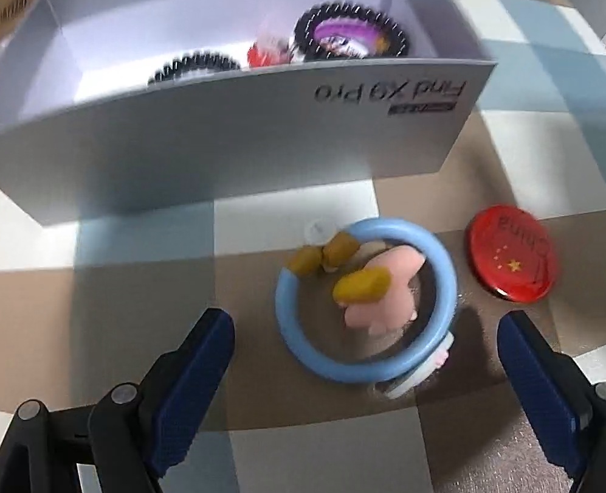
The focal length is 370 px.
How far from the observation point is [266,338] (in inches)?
4.93

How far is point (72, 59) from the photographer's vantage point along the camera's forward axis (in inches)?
6.15

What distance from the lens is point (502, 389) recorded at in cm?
11.4

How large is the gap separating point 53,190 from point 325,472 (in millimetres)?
137

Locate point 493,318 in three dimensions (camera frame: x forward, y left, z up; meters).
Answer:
(0.125, -0.069, -0.028)

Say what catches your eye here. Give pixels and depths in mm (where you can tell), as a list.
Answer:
- red badge [512, 254]: 126 mm
- light-blue ring [365, 300]
- grey box [219, 145]: 113 mm

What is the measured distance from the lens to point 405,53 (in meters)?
0.144

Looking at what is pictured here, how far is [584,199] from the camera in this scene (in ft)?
0.465

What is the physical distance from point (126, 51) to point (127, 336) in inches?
5.62

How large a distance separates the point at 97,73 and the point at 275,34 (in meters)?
0.103

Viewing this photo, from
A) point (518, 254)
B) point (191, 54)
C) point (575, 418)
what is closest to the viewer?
point (575, 418)

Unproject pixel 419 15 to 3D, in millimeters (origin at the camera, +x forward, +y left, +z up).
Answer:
(132, -47, 98)

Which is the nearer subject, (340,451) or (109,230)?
(340,451)

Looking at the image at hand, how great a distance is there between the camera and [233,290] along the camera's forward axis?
0.132 m

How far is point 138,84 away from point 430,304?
171 millimetres

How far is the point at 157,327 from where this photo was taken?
0.414 ft

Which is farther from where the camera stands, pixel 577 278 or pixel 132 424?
pixel 577 278

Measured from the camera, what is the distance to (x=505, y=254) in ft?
0.414
